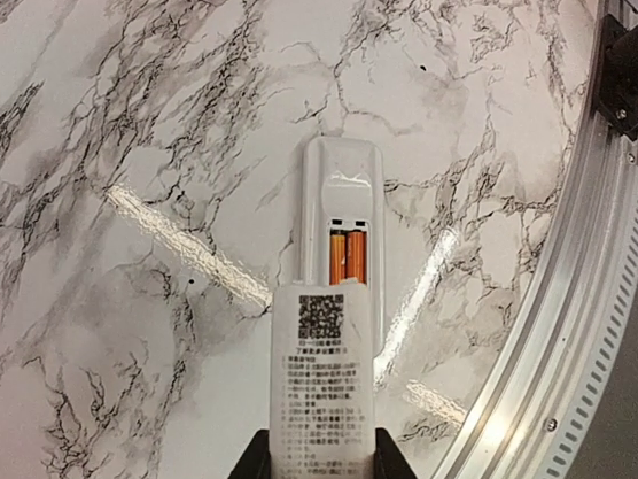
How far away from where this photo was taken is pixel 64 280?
201 mm

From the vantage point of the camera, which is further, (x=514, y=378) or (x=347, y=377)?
(x=514, y=378)

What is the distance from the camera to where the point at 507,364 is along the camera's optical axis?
9.49 inches

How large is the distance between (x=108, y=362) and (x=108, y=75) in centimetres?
19.2

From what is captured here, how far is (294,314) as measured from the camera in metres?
0.090

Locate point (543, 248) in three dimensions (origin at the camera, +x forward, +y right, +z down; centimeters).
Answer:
(26.4, 17.2, 0.7)

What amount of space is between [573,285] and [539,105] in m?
0.159

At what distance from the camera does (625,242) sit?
28.5 cm

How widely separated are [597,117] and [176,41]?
0.389m

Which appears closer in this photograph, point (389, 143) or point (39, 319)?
point (39, 319)

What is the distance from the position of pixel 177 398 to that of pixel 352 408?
6.30 inches

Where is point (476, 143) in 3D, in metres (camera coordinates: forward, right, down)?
(0.269, 0.118, -0.073)

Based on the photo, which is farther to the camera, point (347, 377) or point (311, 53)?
point (311, 53)

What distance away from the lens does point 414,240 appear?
24.5cm

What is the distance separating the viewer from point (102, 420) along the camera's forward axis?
0.190 meters

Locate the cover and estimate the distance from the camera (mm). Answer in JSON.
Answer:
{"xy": [323, 387], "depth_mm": 83}

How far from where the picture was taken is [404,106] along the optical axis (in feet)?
0.863

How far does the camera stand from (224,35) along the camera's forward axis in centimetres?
25.0
